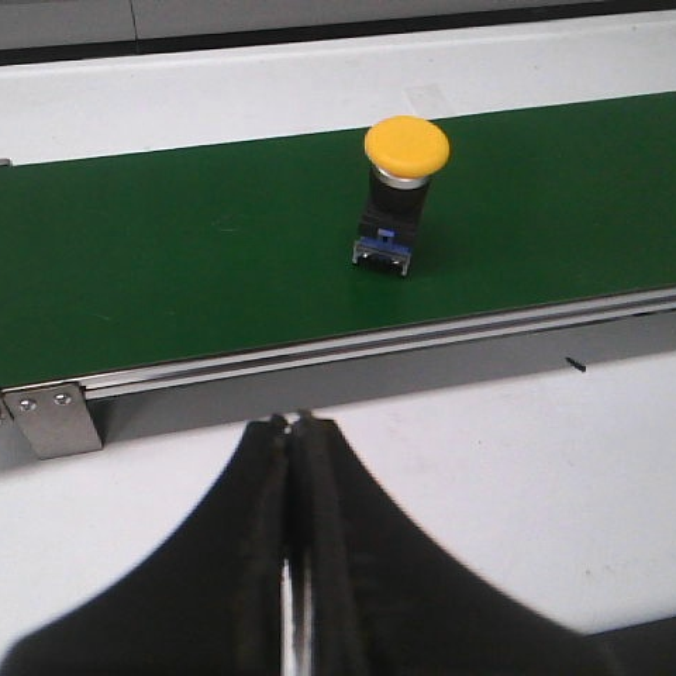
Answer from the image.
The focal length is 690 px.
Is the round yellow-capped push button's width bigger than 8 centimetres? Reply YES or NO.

NO.

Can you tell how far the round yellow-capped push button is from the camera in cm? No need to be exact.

31 centimetres.

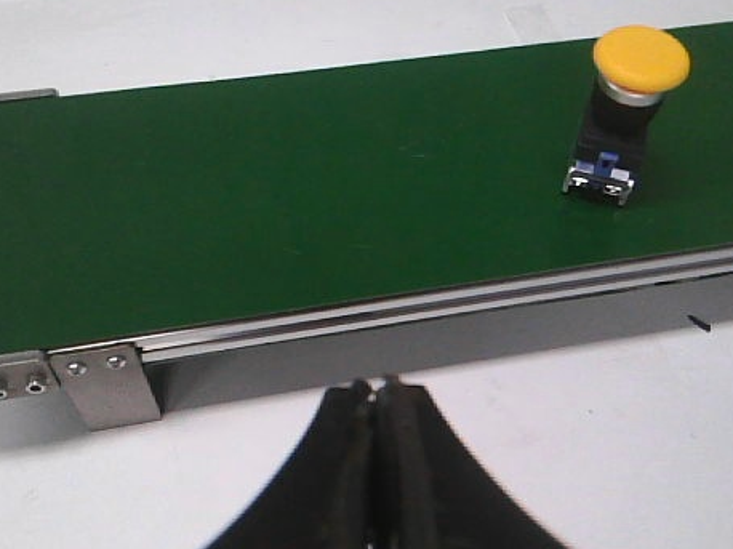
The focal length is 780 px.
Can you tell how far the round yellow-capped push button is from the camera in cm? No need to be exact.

33 centimetres.

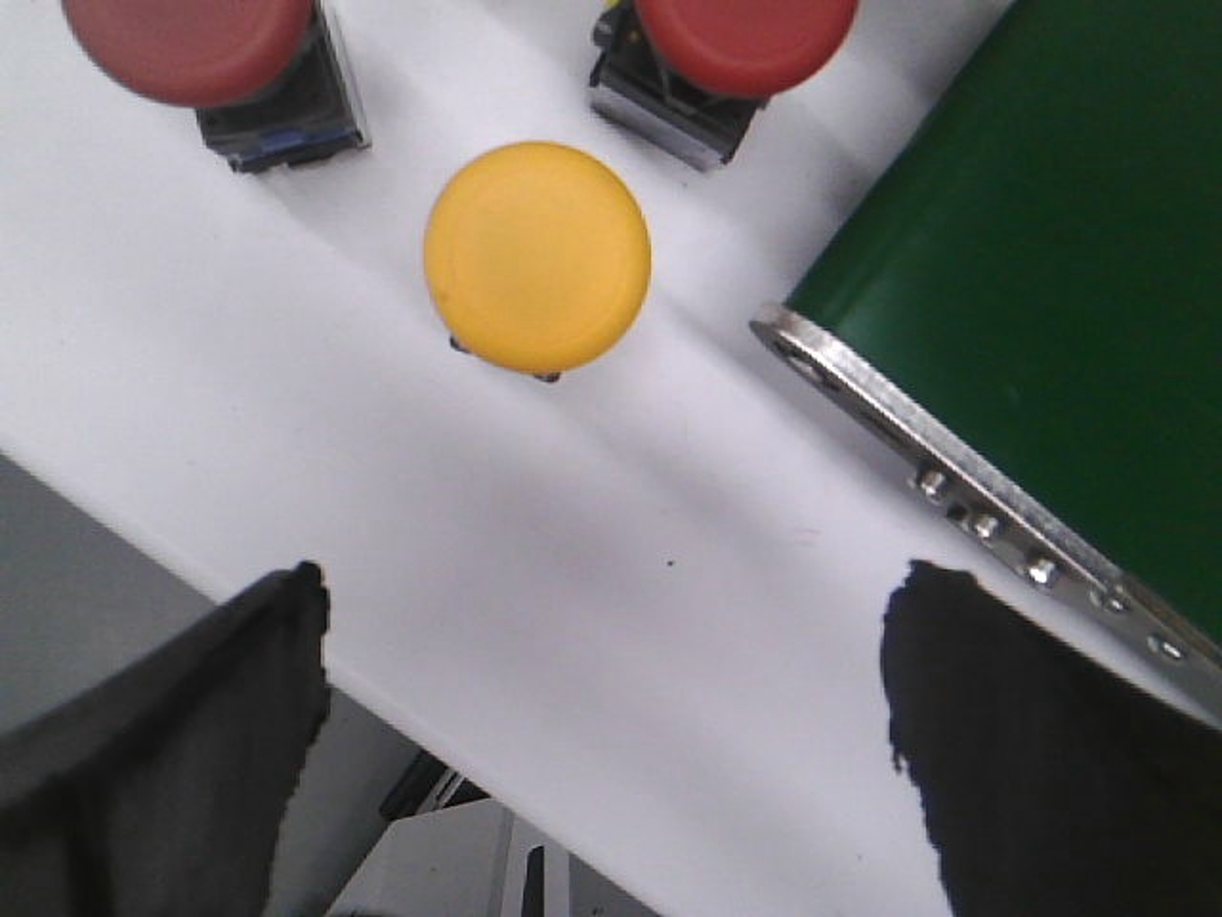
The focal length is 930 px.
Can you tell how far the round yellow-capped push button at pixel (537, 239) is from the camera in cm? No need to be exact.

16 centimetres.

